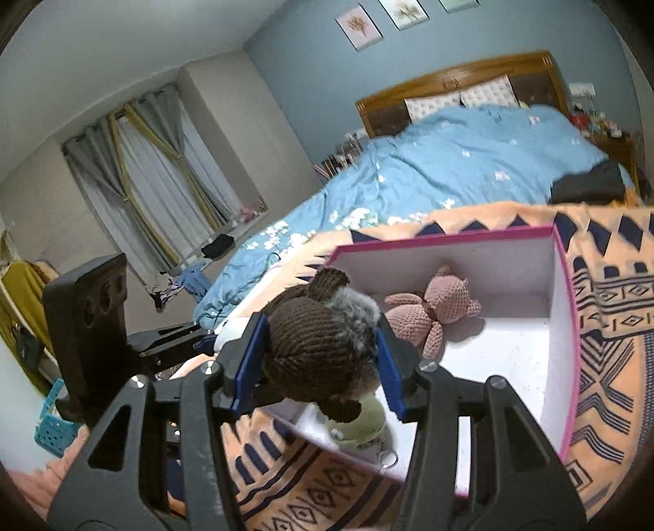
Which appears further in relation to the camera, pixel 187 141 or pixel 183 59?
pixel 187 141

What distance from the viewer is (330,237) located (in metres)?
0.67

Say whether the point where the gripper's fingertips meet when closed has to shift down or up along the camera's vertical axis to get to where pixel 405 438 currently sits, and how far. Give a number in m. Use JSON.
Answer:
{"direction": "down", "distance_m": 0.149}

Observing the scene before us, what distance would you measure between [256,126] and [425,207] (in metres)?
2.26

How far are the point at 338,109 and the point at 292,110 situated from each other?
1.983 feet

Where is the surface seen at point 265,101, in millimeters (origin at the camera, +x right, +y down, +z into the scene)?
(-575, -1748, 2405)

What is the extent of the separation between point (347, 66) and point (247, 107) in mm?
1135

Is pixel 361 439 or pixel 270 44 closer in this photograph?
pixel 361 439

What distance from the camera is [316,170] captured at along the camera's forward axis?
2.79 meters

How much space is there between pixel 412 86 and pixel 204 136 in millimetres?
2088

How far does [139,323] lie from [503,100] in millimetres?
3098

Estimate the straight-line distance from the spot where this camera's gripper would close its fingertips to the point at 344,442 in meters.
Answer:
0.15

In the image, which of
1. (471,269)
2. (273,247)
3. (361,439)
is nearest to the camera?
(361,439)

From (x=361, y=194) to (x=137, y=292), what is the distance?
1839 mm

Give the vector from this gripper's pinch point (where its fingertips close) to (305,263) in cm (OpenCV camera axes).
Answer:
(-3.0, -1.9, 48.7)

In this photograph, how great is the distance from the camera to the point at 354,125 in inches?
86.62

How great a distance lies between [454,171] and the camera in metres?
0.81

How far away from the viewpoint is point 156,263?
2.06 m

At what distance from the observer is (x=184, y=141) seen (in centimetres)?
219.8

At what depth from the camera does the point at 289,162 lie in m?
2.65

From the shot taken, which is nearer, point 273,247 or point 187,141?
point 273,247

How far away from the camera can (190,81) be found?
1842mm

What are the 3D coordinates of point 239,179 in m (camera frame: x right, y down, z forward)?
(-0.806, -0.801, 2.459)

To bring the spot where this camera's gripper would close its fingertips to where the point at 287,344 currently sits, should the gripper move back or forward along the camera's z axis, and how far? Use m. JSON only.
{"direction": "back", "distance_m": 0.027}

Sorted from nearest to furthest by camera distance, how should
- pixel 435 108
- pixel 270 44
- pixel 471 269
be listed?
1. pixel 471 269
2. pixel 435 108
3. pixel 270 44

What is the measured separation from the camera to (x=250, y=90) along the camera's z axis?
2.26m

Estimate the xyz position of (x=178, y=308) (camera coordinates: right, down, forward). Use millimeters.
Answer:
(-1178, 444, 1869)
